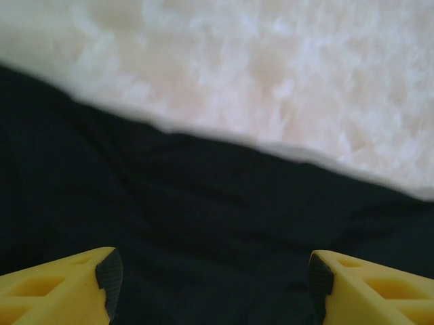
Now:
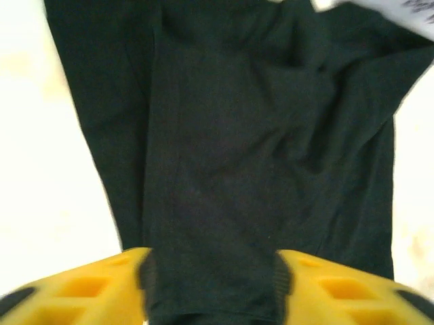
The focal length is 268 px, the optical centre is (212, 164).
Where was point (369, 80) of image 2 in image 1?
out of view
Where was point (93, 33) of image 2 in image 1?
out of view
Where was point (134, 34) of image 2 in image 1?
out of view
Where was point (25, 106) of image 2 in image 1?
out of view
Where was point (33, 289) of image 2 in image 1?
on the gripper
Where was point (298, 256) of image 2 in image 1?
on the gripper
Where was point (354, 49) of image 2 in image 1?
out of view
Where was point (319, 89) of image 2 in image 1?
out of view
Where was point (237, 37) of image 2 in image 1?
out of view
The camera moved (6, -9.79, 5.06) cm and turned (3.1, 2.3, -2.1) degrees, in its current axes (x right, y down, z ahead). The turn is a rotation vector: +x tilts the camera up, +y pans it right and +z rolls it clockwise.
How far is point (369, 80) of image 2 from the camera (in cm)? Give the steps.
Match in image 1: out of view, so can't triangulate
Depth ≈ 24.9 cm
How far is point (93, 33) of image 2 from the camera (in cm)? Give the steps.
Match in image 1: out of view, so can't triangulate
Depth ≈ 17.0 cm
